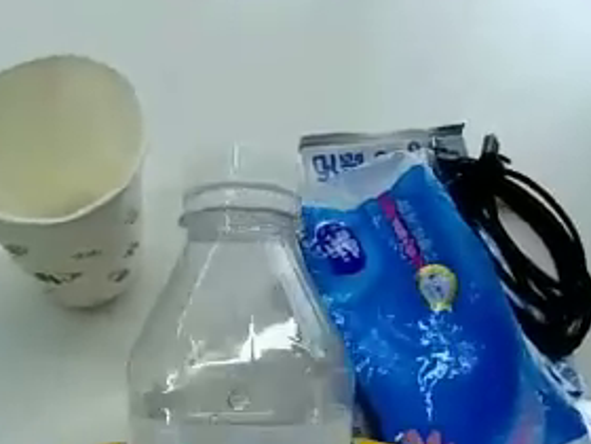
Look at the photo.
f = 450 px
Work out whether the surface at (7, 423) or the surface at (433, 77) is the more distant one. -> surface at (433, 77)
Work out whether the round white desk near (288, 45) or the paper cup near (53, 199) is the more distant one. -> round white desk
Work out whether the blue packet near (440, 339) or the surface at (258, 286) is the more distant one. -> blue packet near (440, 339)
Work out whether the surface at (72, 189) or the surface at (89, 390) is the more distant one. -> surface at (72, 189)
